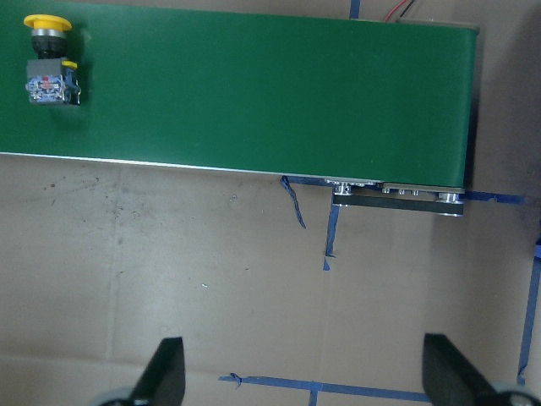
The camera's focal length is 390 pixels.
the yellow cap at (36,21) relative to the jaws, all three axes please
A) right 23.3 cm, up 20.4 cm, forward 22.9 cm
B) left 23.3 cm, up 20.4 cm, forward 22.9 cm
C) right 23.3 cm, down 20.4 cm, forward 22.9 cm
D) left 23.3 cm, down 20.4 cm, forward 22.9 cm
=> B) left 23.3 cm, up 20.4 cm, forward 22.9 cm
